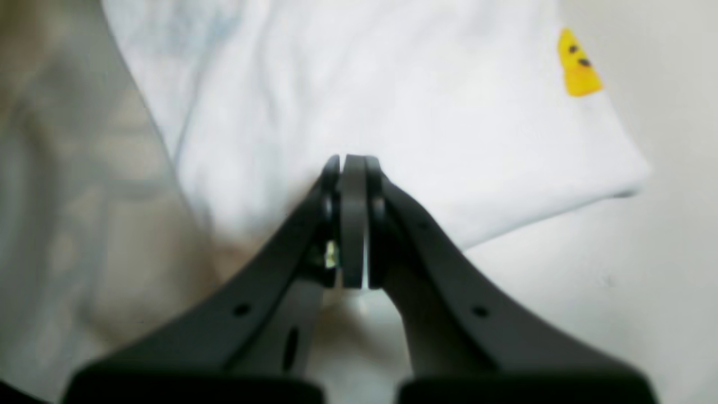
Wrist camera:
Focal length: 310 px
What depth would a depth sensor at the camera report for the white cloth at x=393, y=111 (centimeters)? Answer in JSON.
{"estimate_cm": 16.4}

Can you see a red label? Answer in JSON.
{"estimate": false}

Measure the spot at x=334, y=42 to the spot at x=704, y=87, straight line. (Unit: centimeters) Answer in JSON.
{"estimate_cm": 19.4}

